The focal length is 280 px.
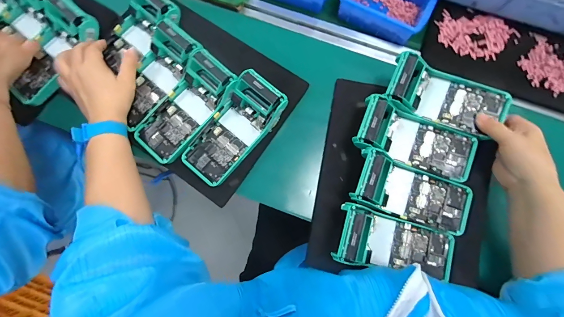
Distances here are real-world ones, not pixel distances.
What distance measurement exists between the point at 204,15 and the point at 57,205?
42.9 cm

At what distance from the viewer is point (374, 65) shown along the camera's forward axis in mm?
481

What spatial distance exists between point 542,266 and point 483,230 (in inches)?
3.02

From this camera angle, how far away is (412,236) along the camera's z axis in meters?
0.409

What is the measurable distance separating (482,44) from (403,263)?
15.72 inches

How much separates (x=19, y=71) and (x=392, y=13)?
607 millimetres

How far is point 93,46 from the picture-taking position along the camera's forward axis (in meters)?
0.417

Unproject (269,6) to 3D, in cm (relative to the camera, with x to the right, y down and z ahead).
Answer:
(-2.4, -27.9, 51.4)

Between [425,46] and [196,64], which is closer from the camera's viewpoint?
[196,64]

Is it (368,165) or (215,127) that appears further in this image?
(215,127)

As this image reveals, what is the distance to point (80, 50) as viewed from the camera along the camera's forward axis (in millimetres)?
418

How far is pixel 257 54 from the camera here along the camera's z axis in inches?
19.01

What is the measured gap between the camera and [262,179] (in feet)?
1.494

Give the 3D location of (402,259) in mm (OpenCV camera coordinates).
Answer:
(169, 142, 401)

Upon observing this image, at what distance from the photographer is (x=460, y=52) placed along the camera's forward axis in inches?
19.30

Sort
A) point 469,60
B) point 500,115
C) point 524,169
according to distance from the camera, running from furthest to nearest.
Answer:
point 469,60 > point 500,115 > point 524,169

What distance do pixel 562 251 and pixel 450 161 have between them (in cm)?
15.6

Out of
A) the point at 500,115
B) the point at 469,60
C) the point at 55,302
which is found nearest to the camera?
the point at 55,302

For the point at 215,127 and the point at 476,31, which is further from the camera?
the point at 476,31

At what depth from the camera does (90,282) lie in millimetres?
270

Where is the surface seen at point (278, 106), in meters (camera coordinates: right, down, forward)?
(-0.006, -0.075, 0.405)

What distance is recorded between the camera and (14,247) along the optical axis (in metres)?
0.343

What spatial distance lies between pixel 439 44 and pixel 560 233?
328 millimetres
